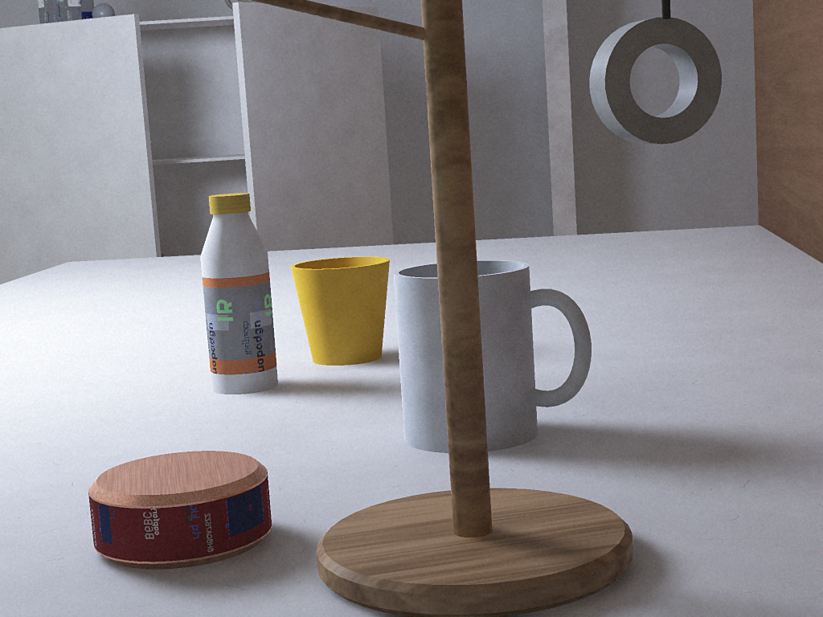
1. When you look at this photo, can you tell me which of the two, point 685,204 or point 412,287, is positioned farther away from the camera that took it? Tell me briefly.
point 685,204
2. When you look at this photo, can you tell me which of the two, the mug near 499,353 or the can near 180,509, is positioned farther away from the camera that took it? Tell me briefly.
the mug
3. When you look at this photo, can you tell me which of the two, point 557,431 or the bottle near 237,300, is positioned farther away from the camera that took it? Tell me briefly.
the bottle near 237,300
